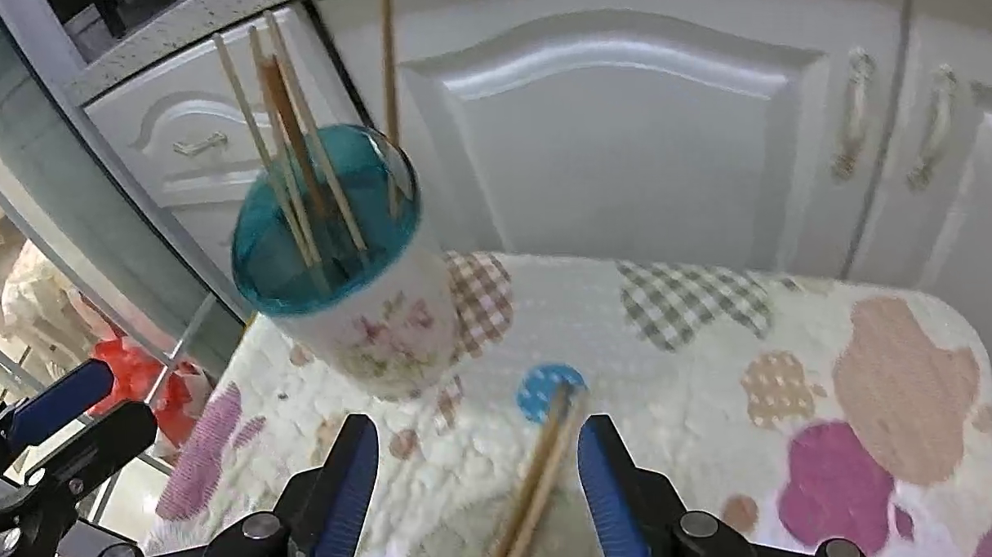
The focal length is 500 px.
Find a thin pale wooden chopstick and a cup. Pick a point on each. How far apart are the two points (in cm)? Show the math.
Thin pale wooden chopstick: at (513, 549), depth ≈ 24.6 cm
Cup: at (376, 313), depth ≈ 25.6 cm
Offset in the image plane ≈ 14.5 cm
Depth offset = 25.6 - 24.6 = 1.0 cm
Straight-line distance = √(offset in the image plane² + depth offset²) = √(14.5² + 1.0²) = 14.5 cm
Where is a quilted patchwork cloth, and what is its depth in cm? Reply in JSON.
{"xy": [807, 413], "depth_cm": 23.7}
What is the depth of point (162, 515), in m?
0.316
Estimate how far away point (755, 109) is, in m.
0.298
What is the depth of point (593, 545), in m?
0.236
